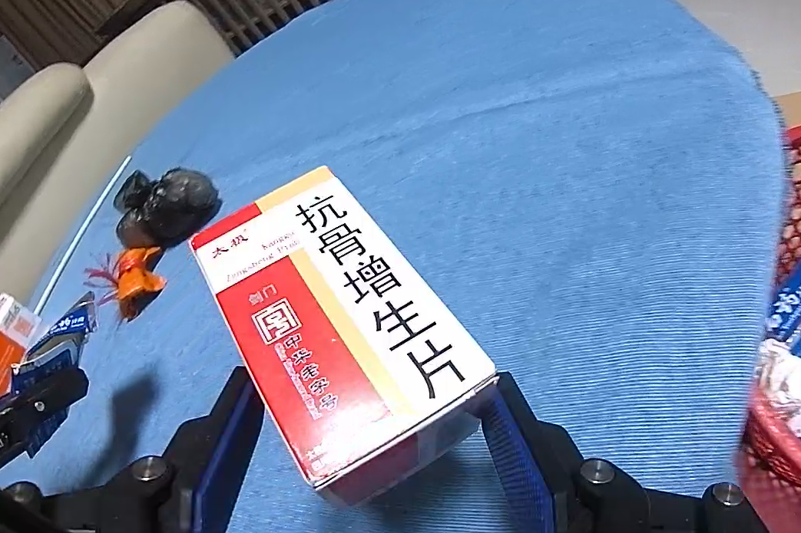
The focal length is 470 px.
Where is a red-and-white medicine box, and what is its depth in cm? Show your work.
Location: (337, 318)
Opposite edges: (255, 385), (424, 280)
Apparent size = sqrt((424 - 255)^2 + (385 - 280)^2) = 199 px
Real size ≈ 4.6 cm
Depth = focal length * real size / apparent size = 470 * 4.6 / 199 = 10.9 cm
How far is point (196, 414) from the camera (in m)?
0.254
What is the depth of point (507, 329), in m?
0.187
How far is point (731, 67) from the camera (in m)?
0.201
